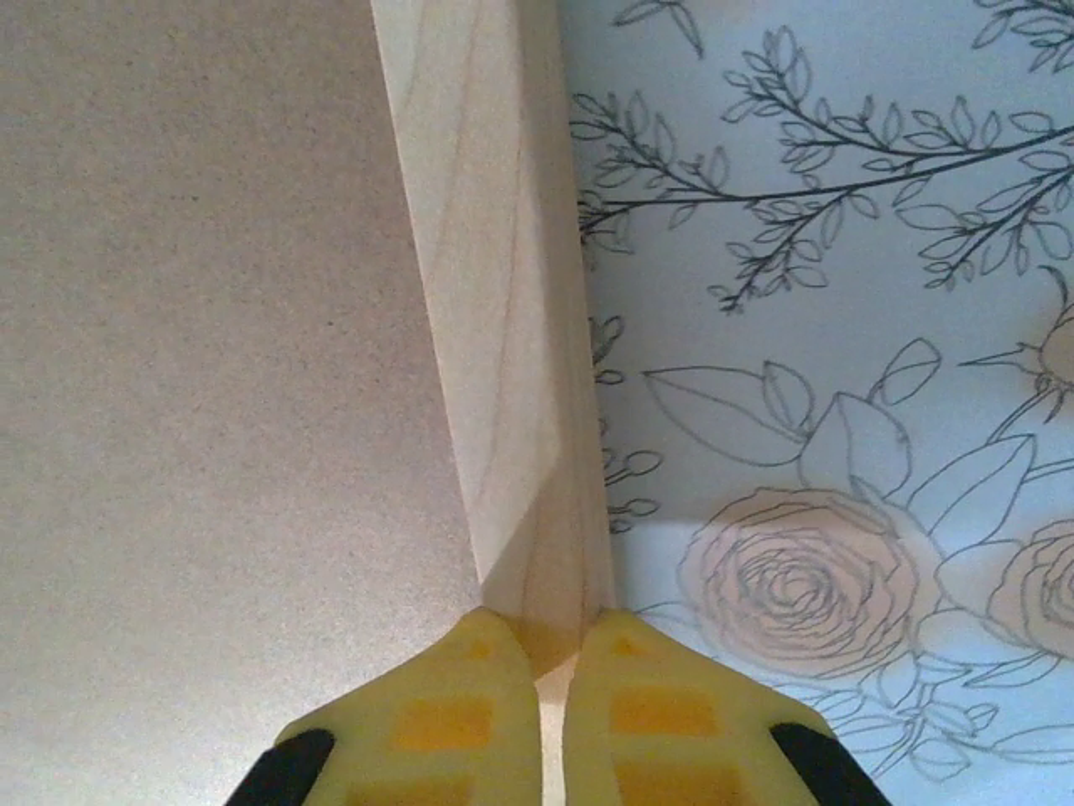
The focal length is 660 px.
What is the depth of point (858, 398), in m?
0.09
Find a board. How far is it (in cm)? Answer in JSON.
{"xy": [202, 336], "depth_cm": 11.6}
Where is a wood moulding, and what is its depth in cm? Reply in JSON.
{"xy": [504, 336], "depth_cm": 8.3}
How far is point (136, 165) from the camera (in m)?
0.10
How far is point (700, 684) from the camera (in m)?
0.07
